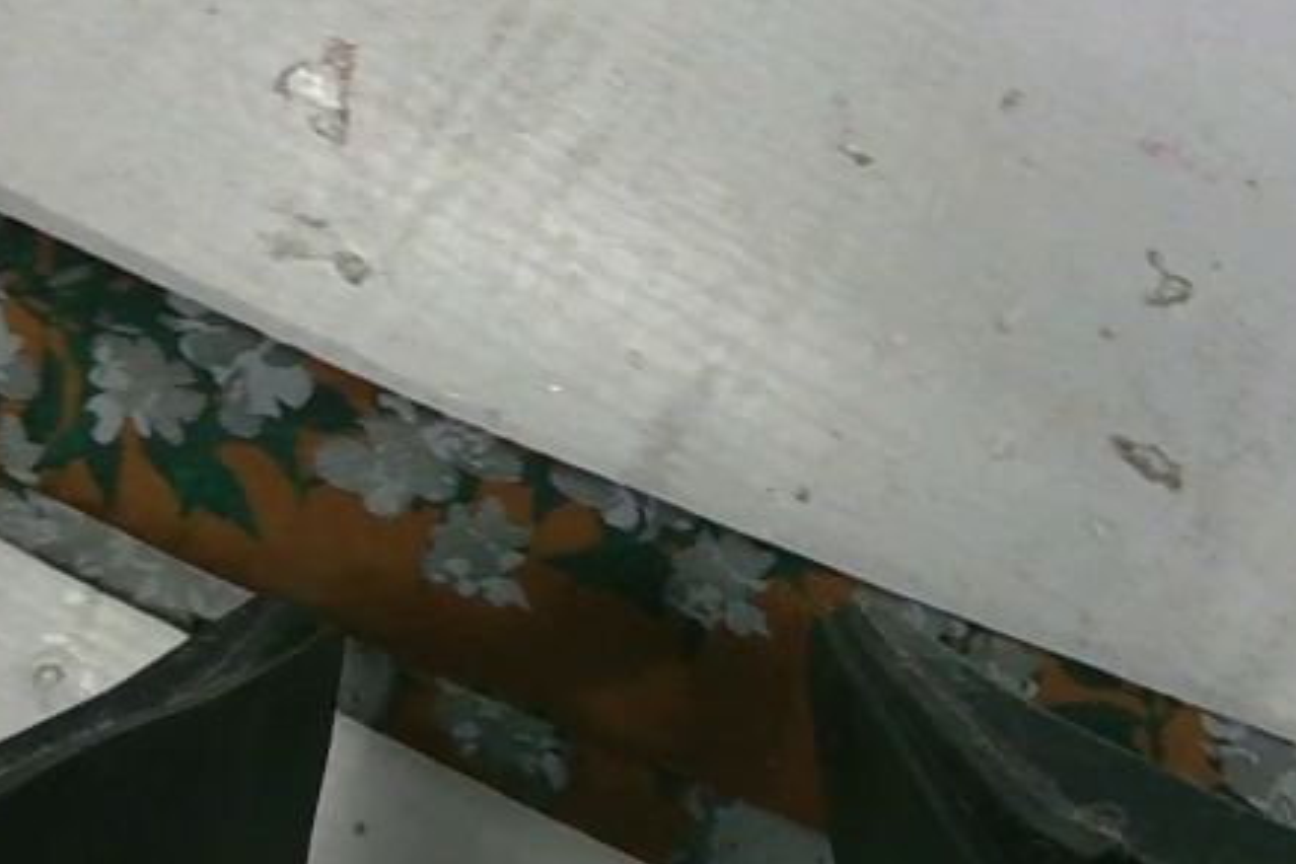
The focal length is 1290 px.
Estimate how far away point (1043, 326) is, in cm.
17.2
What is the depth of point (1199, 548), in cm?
17.1
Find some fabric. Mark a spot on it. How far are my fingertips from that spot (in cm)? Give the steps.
Where the fingertips would meet: pixel (565, 620), depth ≈ 14.9 cm
Fabric: pixel (179, 457), depth ≈ 16.8 cm
Forward = object depth - fingertip depth = 16.8 - 14.9 = 1.9 cm
Right of the fingertips ≈ -5.1 cm
Down from the fingertips ≈ -1.9 cm
Straight-line distance = √(forward² + right² + down²) = √(1.9² + (-5.1)² + (-1.9)²) = 5.8 cm
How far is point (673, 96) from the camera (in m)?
0.174
